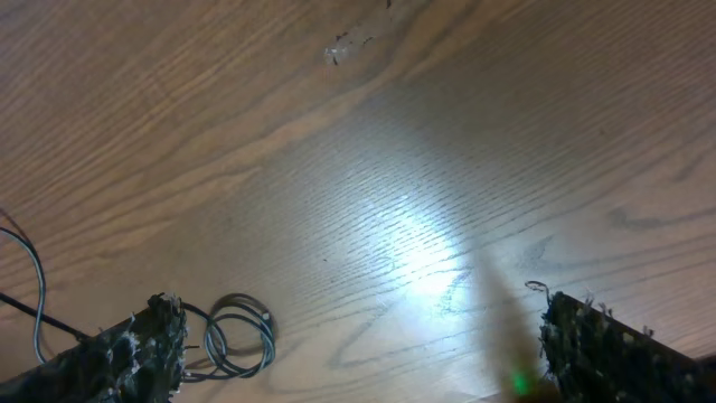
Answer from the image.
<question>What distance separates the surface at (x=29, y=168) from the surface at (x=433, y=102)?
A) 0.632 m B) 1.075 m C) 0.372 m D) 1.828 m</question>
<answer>C)</answer>
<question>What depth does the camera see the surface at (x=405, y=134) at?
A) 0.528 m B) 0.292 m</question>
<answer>B)</answer>
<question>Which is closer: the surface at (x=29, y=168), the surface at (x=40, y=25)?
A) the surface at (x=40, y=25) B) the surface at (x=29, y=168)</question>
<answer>A)</answer>
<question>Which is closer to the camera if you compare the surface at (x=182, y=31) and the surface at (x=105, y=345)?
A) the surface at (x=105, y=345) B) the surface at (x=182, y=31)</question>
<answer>A)</answer>
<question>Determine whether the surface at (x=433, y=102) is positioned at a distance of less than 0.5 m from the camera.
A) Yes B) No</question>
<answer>A)</answer>
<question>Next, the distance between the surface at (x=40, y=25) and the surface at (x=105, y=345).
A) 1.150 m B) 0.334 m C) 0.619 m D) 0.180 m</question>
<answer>B)</answer>
